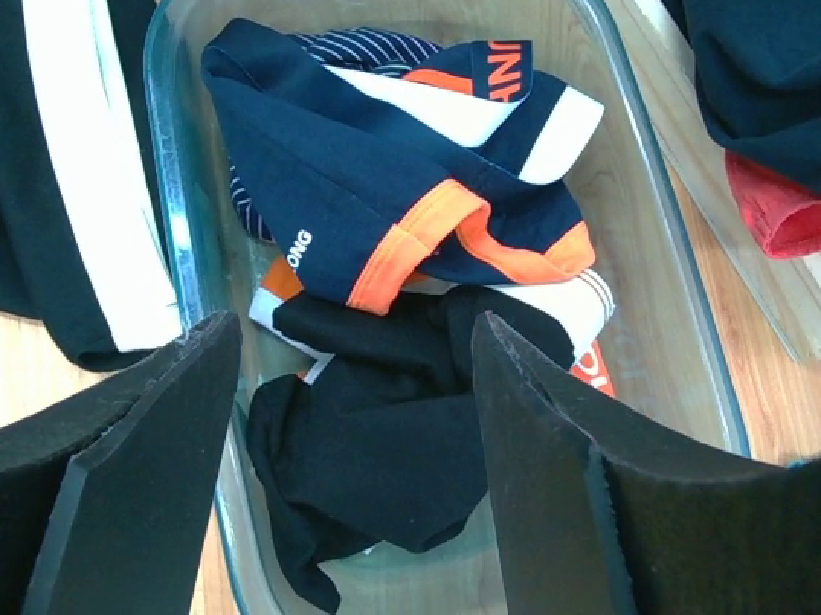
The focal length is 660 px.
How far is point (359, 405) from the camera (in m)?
0.279
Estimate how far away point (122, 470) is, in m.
0.082
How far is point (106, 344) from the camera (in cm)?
31.4
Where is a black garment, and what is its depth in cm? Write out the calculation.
Position in the image: (362, 438)
Opposite edges: (278, 558), (456, 287)
Size in the image = √((456 - 278)² + (558 - 287)²) = 324 px
True size ≈ 14.3 cm
Distance = focal length × true size / size in the image = 660 × 14.3 / 324 = 29.1 cm
